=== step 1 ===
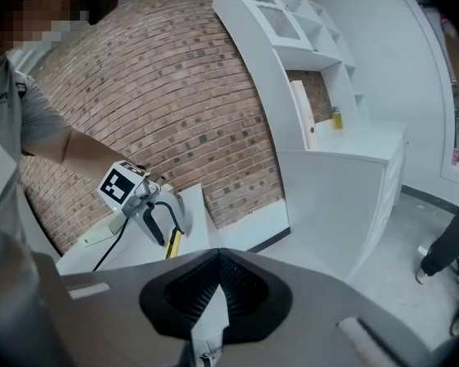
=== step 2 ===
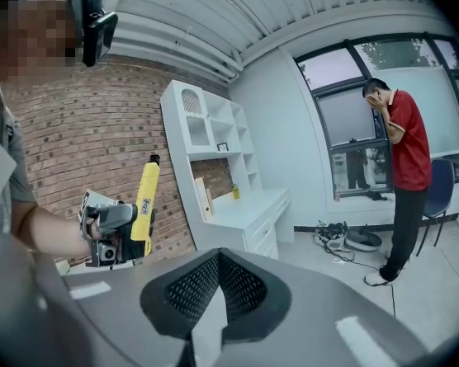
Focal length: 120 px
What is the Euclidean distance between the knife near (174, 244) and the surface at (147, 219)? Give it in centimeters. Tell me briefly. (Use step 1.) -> About 8.4 centimeters.
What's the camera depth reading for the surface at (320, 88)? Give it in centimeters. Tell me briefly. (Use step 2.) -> The surface at (320, 88) sits about 127.7 centimeters away.
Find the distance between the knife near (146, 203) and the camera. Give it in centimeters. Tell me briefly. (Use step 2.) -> Depth: 15.8 centimeters.
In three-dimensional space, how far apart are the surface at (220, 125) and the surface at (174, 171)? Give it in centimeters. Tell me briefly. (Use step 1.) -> That's roughly 38.3 centimeters.
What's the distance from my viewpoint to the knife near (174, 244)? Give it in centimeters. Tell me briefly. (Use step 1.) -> Close to 25.1 centimeters.
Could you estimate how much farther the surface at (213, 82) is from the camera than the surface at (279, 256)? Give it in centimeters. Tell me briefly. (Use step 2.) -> The surface at (213, 82) is 35.3 centimeters farther back.
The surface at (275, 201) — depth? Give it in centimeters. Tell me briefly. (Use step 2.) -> The depth is 100.7 centimeters.
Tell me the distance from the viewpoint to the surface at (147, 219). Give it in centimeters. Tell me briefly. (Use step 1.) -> That's 24.0 centimeters.
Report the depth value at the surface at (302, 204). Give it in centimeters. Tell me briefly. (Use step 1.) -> Depth: 72.1 centimeters.
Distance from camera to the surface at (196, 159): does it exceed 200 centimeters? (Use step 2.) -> no
